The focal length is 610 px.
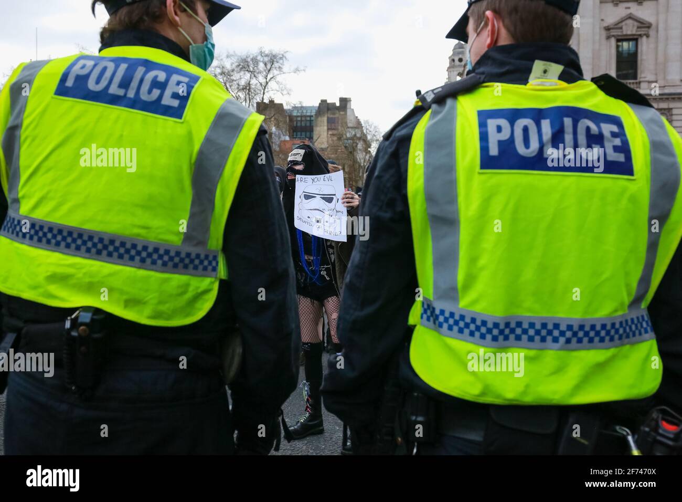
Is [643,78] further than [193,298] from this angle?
Yes

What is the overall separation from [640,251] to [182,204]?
126cm

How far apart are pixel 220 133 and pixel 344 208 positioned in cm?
355

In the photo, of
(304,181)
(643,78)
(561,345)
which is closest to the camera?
(561,345)

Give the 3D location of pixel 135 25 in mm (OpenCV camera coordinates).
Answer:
(-649, -708, 1907)

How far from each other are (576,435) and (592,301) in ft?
1.13

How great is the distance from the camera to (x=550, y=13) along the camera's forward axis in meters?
1.76

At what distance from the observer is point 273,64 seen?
1257 inches

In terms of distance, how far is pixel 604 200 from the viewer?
5.23 ft

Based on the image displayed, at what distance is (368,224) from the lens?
1795 millimetres

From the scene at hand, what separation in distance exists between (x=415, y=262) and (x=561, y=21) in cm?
82

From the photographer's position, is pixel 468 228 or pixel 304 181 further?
pixel 304 181

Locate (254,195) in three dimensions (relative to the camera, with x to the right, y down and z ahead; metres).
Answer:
(-0.26, -0.16, 1.78)

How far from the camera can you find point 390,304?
1777 mm

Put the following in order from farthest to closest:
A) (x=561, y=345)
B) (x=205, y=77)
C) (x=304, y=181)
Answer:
(x=304, y=181), (x=205, y=77), (x=561, y=345)

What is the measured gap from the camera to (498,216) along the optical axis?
1.58 meters

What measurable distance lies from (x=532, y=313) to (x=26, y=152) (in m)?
1.48

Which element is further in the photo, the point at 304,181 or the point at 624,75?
the point at 624,75

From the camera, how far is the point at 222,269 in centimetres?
179

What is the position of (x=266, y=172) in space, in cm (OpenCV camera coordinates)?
(-22, -23, 181)

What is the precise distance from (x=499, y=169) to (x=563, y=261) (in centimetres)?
29

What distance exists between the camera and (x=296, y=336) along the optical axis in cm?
191

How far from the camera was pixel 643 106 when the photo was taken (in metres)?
1.81
